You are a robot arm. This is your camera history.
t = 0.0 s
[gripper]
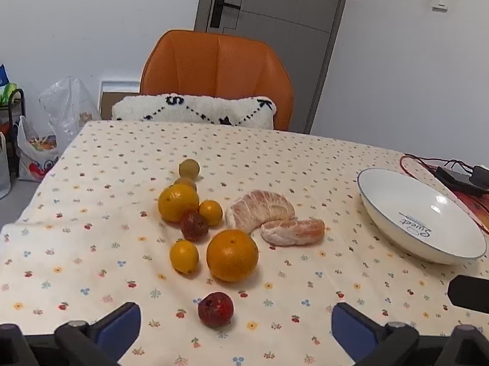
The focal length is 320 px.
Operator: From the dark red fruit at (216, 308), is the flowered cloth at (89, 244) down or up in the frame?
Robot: up
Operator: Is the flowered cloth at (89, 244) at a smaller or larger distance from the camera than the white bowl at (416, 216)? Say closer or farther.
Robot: closer
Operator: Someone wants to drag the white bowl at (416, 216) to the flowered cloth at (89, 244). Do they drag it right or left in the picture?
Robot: left
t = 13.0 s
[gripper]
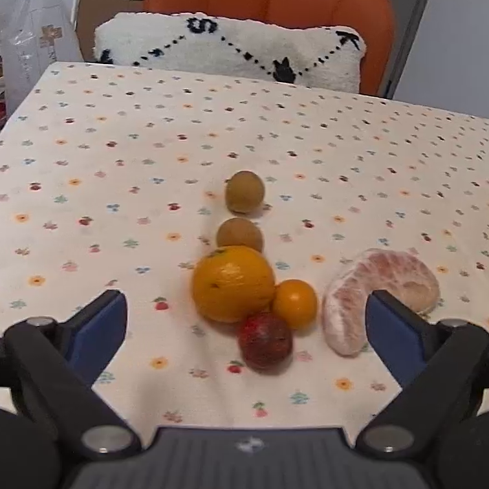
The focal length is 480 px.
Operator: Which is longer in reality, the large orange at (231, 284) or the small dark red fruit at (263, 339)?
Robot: large orange
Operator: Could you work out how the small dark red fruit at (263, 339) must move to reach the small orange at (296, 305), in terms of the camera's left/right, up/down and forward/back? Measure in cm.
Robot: right by 1.6; up by 1.0; forward by 2.3
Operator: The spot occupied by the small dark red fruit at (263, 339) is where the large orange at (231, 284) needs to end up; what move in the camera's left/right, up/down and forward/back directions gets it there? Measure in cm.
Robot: right by 1.5; down by 2.3; back by 1.1
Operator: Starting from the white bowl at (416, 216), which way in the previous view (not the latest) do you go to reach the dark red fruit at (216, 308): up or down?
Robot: down
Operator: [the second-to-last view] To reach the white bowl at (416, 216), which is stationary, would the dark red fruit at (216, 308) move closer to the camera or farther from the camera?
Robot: farther
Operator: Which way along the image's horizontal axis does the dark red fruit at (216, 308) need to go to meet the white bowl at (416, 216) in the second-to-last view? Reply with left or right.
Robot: right
